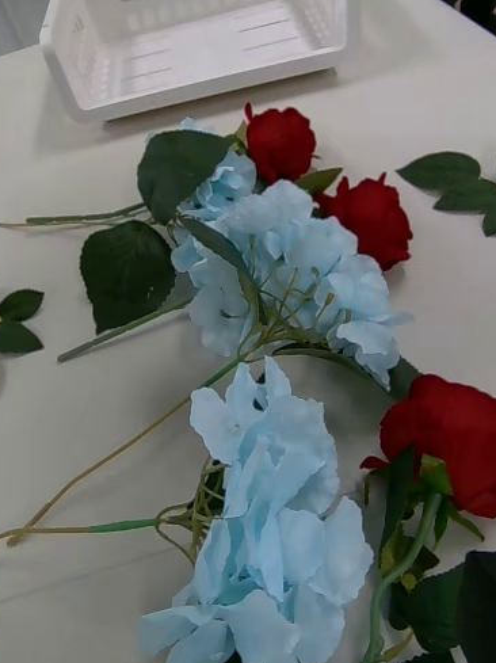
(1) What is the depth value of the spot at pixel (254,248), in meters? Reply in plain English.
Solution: The spot at pixel (254,248) is at a depth of 0.37 meters.
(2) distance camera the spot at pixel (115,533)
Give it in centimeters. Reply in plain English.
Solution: The spot at pixel (115,533) is at a depth of 35 centimeters.
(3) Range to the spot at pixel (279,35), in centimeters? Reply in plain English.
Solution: The camera sees the spot at pixel (279,35) at a depth of 72 centimeters.
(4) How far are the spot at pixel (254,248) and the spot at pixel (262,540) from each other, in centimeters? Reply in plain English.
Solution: The distance separating the spot at pixel (254,248) and the spot at pixel (262,540) is roughly 21 centimeters.
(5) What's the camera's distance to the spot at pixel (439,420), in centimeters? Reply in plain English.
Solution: Seen from the camera, the spot at pixel (439,420) lies at a depth of 29 centimeters.
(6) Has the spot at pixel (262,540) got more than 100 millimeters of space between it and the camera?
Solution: Yes.
